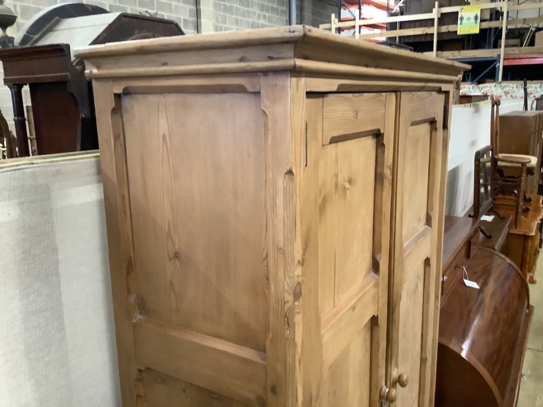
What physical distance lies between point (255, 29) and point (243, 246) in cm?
33

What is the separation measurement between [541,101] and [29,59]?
723 cm

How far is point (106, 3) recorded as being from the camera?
388 cm

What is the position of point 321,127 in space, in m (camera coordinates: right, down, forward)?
(0.08, -0.12, 0.71)

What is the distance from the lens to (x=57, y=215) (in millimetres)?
898

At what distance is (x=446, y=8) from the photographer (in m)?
7.06

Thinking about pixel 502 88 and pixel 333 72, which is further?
pixel 502 88

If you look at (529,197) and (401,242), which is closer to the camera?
(401,242)

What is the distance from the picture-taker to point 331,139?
757mm

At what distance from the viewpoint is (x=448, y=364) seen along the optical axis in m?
1.64

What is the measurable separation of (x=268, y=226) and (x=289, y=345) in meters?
0.19

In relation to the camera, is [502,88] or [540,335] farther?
[502,88]

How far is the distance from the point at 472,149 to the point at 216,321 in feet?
12.3

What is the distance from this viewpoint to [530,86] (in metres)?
6.75

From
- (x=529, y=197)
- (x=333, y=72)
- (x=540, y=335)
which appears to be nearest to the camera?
(x=333, y=72)

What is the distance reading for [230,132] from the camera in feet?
2.31

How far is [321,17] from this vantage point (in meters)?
7.76

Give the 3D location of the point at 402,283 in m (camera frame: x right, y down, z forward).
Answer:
(0.34, 0.21, 1.17)

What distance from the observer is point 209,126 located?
2.37 feet

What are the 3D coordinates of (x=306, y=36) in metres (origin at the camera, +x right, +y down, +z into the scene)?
(0.04, -0.21, 0.57)

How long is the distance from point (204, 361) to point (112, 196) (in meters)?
0.35

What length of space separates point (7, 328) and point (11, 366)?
0.25 feet

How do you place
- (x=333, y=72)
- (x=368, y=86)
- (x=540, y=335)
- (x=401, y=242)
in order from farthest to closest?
(x=540, y=335), (x=401, y=242), (x=368, y=86), (x=333, y=72)
